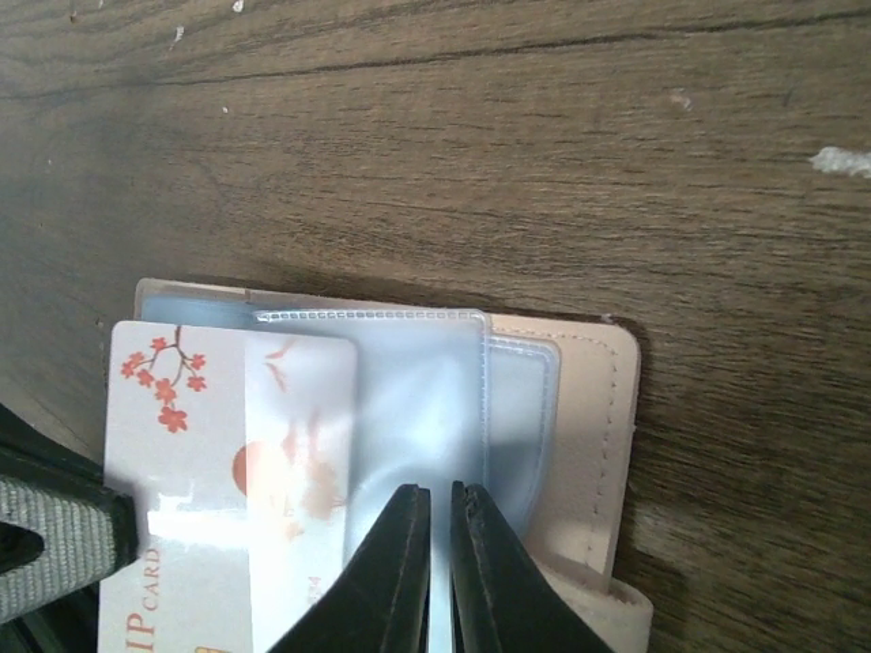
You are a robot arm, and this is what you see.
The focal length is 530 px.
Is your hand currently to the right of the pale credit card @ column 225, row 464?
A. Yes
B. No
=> A
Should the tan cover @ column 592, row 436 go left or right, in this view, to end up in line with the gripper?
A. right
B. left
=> B
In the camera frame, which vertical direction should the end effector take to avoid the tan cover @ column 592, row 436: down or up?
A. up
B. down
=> B
